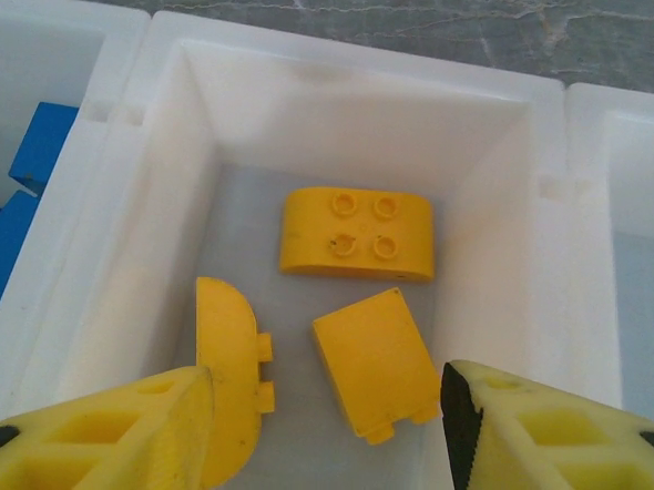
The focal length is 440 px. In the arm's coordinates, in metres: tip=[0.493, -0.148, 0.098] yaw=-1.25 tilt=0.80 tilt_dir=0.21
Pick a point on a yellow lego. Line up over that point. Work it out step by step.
Yellow lego: pixel (339, 232)
Going straight down, the gripper lands at: (305, 383)
Error right in the image ≈ 0.012 m
Error up in the image ≈ 0.053 m
Image right, in the arm's axes = (cos(yaw), sin(yaw)) = (cos(-1.25), sin(-1.25)) = (0.315, -0.949)
Image up, in the arm's axes = (-sin(yaw), cos(yaw)) = (0.949, 0.315)
Move = error right × image right + error up × image up = 0.012 × (0.315, -0.949) + 0.053 × (0.949, 0.315) = (0.054, 0.005) m
Target = tip + move = (0.493, -0.148) + (0.054, 0.005) = (0.547, -0.143) m
Distance to move = √(0.054² + 0.005²) = 0.054 m
Lined up to begin with (within 0.02 m)? 0.054 ≥ 0.02, so no
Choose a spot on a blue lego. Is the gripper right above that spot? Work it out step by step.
Blue lego: pixel (51, 123)
Going straight down, the gripper lands at: (305, 383)
Error right in the image ≈ -0.095 m
Error up in the image ≈ 0.091 m
Image right, in the arm's axes = (cos(yaw), sin(yaw)) = (cos(-1.25), sin(-1.25)) = (0.315, -0.949)
Image up, in the arm's axes = (-sin(yaw), cos(yaw)) = (0.949, 0.315)
Move = error right × image right + error up × image up = -0.095 × (0.315, -0.949) + 0.091 × (0.949, 0.315) = (0.056, 0.119) m
Target = tip + move = (0.493, -0.148) + (0.056, 0.119) = (0.549, -0.029) m
Distance to move = √(0.056² + 0.119²) = 0.132 m
Lined up (within 0.02 m)? 0.132 ≥ 0.02, so no
